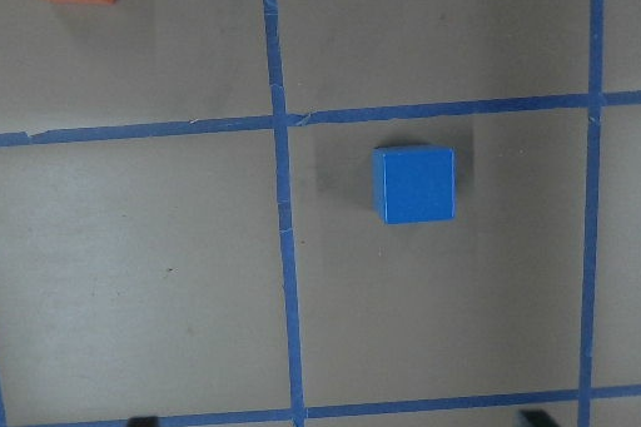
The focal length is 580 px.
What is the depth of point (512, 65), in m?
0.430
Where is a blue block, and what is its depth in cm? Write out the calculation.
Pixel: (415, 175)
Endpoints: (414, 145), (414, 222)
Span in pixels = 222 - 145 = 77 px
Real span ≈ 5.2 cm
Distance from the camera = focal length * real span / span in pixels = 580 * 5.2 / 77 = 39.2 cm
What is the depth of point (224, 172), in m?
0.443
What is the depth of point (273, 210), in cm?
44.8
